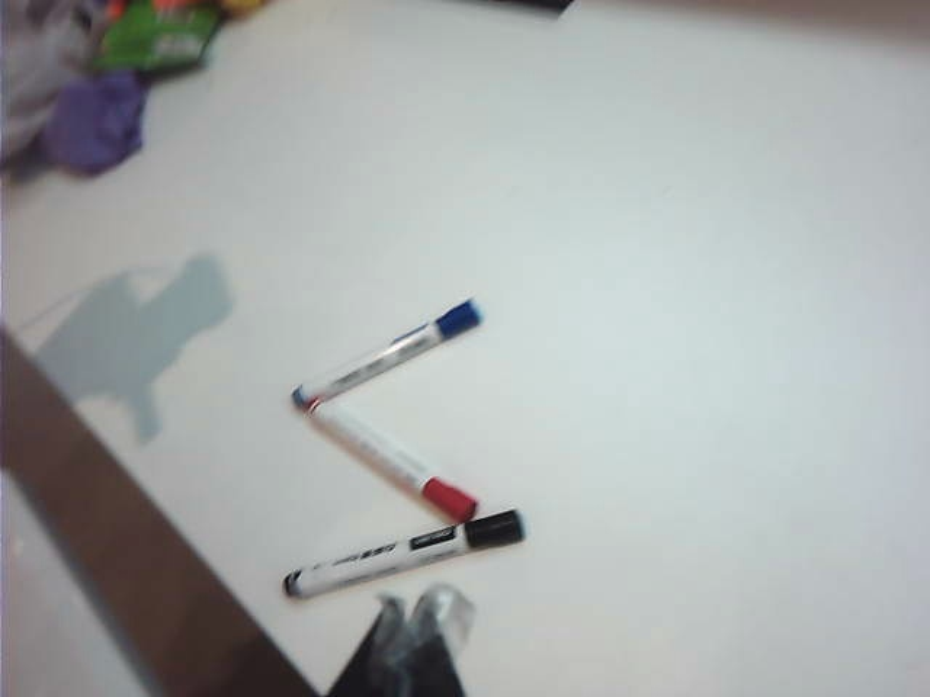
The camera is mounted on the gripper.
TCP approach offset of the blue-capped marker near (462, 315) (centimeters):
33.9
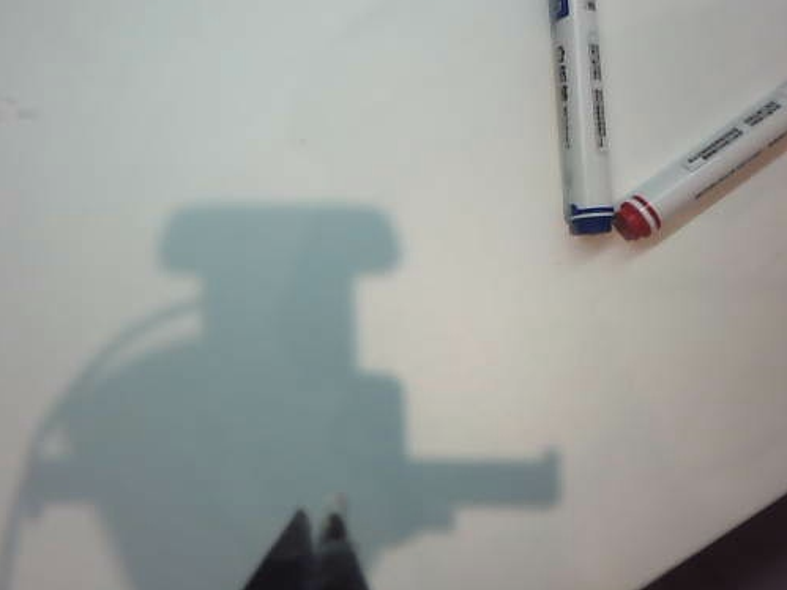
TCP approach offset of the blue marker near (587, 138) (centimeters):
18.6
